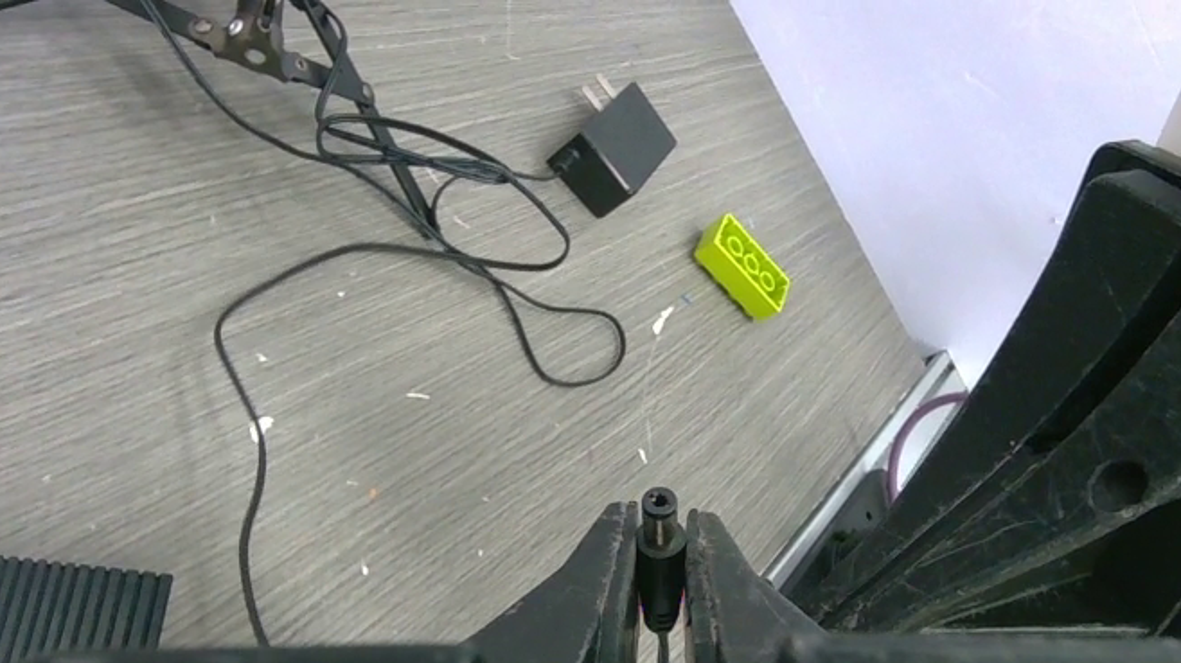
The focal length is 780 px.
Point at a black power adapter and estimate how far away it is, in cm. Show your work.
Pixel: (610, 160)
Edges: (586, 124), (648, 178)
Apparent size = sqrt((648 - 586)**2 + (178 - 124)**2) = 82 px
True size ~ 4.4 cm
Depth = focal length * true size / apparent size = 780 * 4.4 / 82 = 41.9 cm
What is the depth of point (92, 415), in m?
0.241
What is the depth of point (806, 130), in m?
0.660
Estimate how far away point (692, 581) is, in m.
0.108
